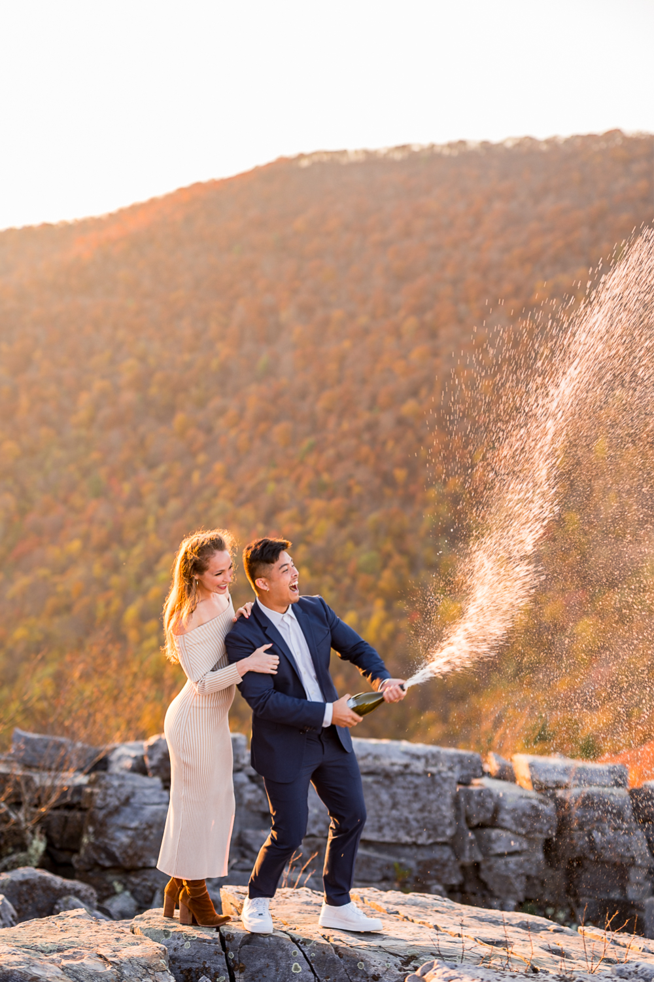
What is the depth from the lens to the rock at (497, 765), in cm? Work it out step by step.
Opposite edges: (483, 762), (515, 778)
True size across the line of sight ≈ 32.6 cm
Size in pixels = √((515 - 483)² + (778 - 762)²) = 36 px
Focal length ≈ 740 px
Depth = focal length · true size / size in pixels = 740 · 32.6 / 36 = 670.1 cm
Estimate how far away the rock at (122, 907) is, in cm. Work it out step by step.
Opposite edges: (109, 915), (134, 898)
True size across the line of sight ≈ 25.1 cm
Size in pixels = √((134 - 109)² + (915 - 898)²) = 30 px
Depth = focal length · true size / size in pixels = 740 · 25.1 / 30 = 619.1 cm
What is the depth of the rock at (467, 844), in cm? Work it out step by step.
Opposite edges: (459, 827), (472, 863)
True size across the line of sight ≈ 31.7 cm
Size in pixels = √((472 - 459)² + (863 - 827)²) = 38 px
Depth = focal length · true size / size in pixels = 740 · 31.7 / 38 = 617.3 cm
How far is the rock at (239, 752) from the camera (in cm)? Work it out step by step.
Opposite edges: (239, 733), (241, 770)
True size across the line of sight ≈ 34.4 cm
Size in pixels = √((241 - 239)² + (770 - 733)²) = 37 px
Depth = focal length · true size / size in pixels = 740 · 34.4 / 37 = 688.0 cm
